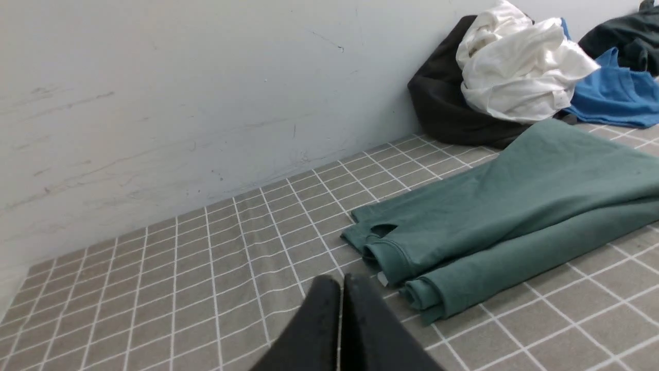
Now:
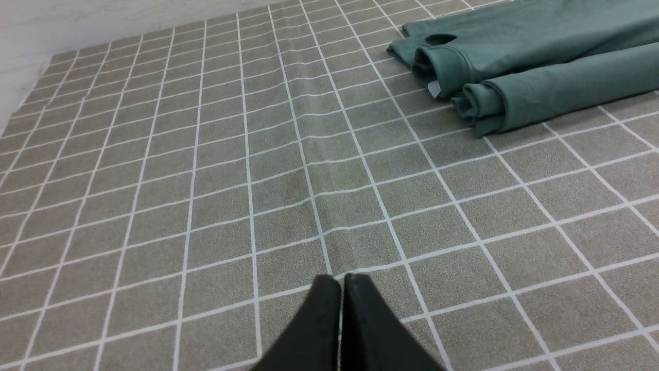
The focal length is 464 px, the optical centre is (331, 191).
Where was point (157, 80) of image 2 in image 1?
[133, 287]
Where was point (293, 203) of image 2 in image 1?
out of view
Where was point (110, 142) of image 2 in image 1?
[88, 362]
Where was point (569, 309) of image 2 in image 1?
out of view
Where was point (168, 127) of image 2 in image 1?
[144, 338]
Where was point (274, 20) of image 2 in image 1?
[239, 212]
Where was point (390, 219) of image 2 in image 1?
out of view
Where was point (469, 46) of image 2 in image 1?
[407, 236]
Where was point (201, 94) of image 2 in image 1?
[174, 298]
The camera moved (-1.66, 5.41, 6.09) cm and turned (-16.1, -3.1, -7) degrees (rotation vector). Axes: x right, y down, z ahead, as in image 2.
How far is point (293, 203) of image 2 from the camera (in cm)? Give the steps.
Match in image 1: out of view, so can't triangulate
Depth ≈ 35.3 cm
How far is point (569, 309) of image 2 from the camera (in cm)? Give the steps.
Match in image 1: out of view, so can't triangulate
Depth ≈ 24.8 cm
